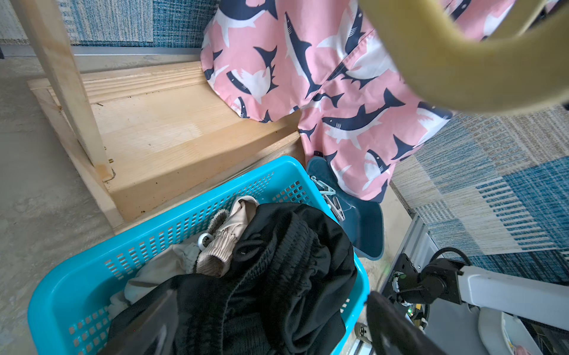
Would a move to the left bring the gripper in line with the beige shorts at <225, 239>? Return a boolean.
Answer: true
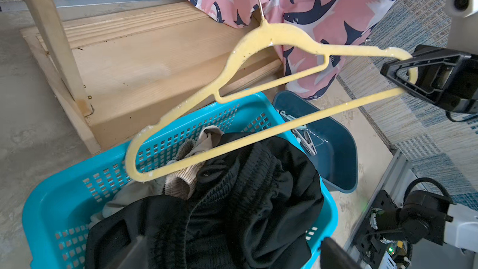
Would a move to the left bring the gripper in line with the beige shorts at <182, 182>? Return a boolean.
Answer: true
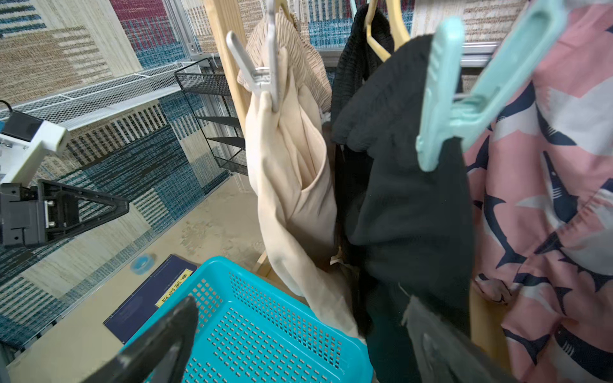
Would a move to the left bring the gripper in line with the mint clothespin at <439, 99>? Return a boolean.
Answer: false
